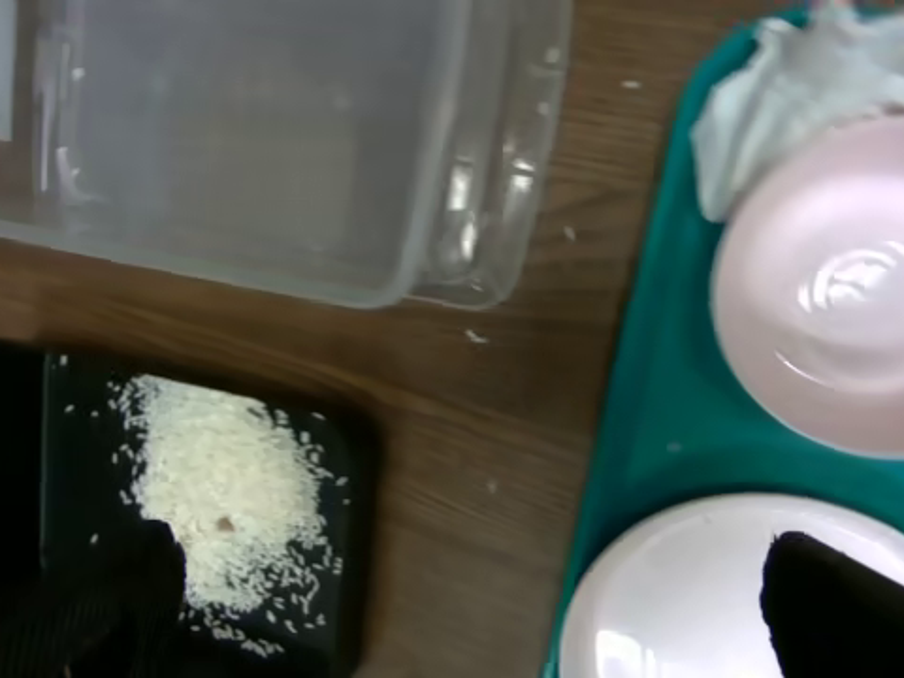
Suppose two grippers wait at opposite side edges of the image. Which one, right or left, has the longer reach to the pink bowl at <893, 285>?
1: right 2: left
2

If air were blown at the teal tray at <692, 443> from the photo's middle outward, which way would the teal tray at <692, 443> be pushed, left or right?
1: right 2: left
1

